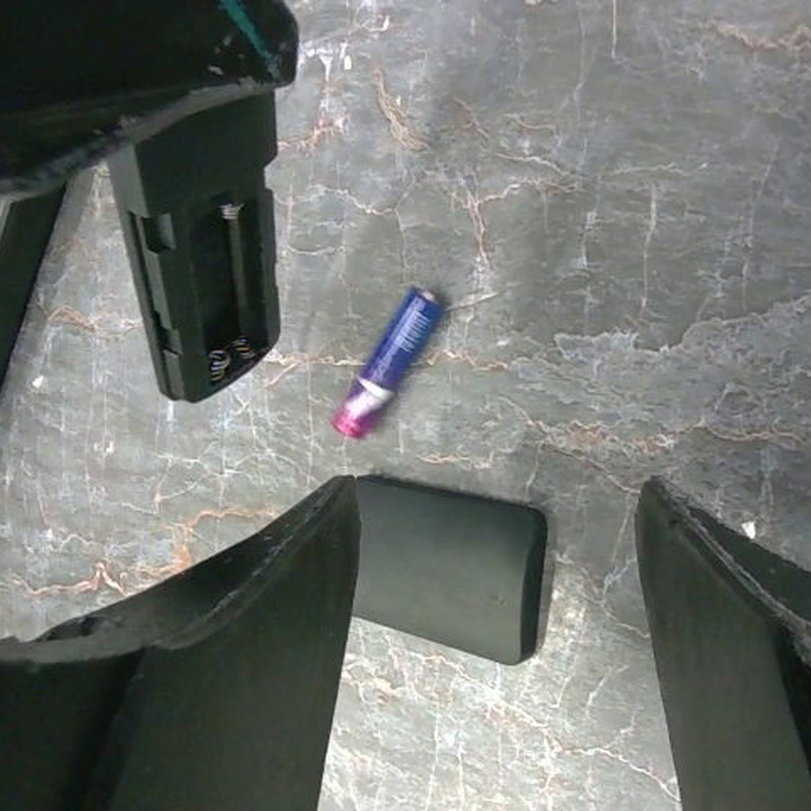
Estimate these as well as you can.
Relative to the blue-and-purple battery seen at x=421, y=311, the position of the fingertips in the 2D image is lower.
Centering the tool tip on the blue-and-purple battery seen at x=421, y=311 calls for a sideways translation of 2.0 centimeters to the left.
